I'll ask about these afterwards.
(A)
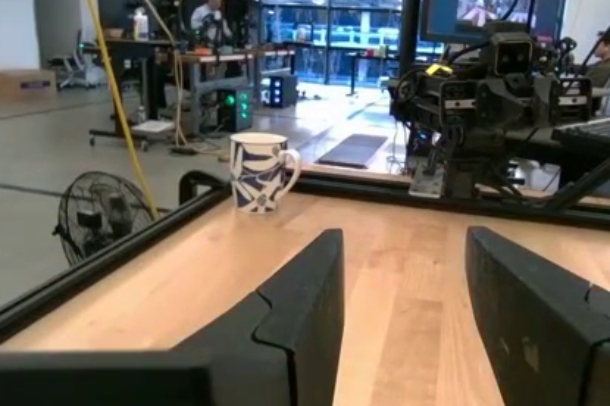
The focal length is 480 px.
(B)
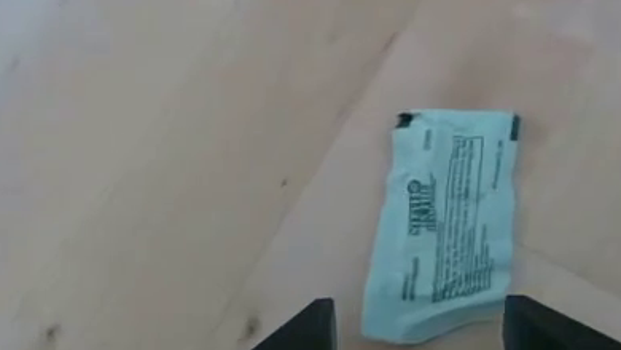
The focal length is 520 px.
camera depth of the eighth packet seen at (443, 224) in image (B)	0.116 m
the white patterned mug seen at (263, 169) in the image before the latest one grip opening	0.102 m
